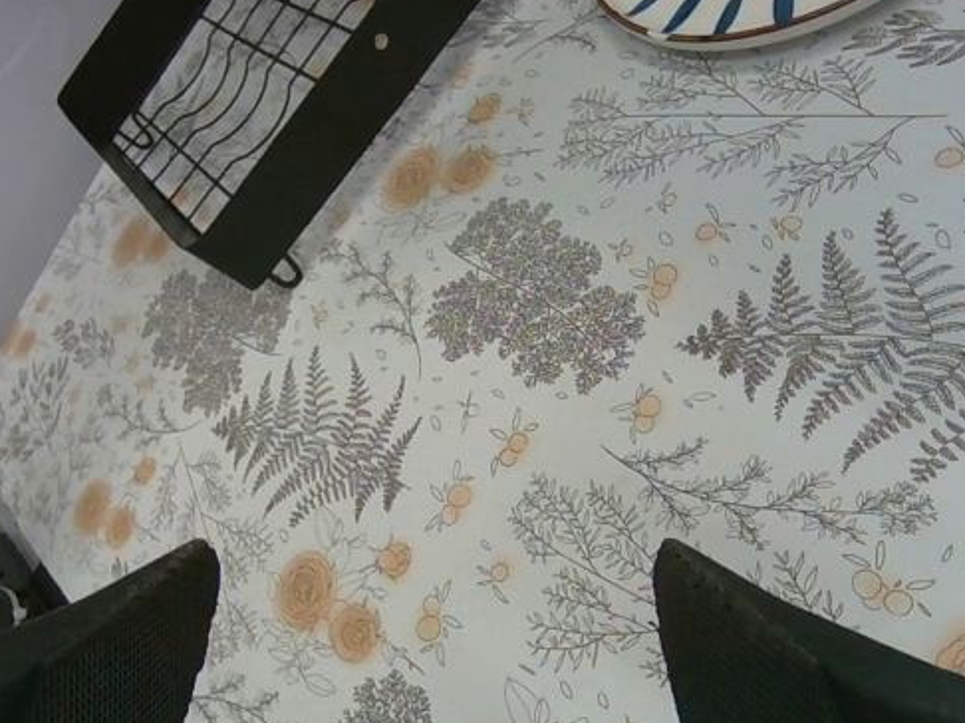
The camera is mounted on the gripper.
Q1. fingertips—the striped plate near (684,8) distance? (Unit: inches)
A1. approx. 12.9 inches

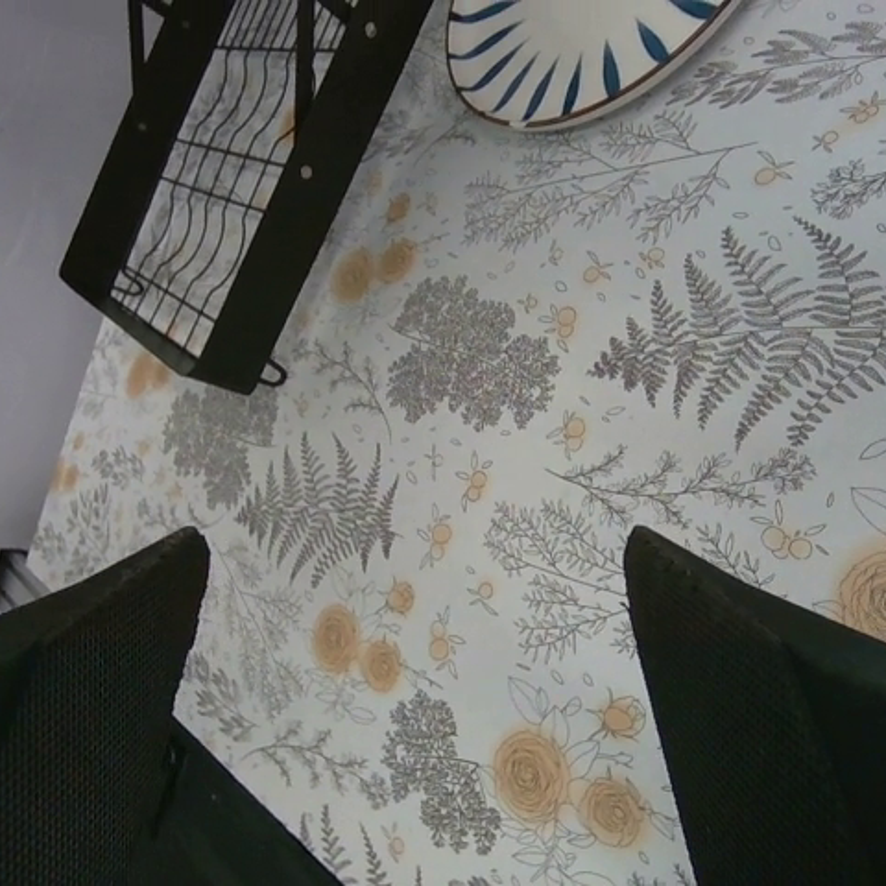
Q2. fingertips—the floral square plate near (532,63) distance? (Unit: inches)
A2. approx. 14.3 inches

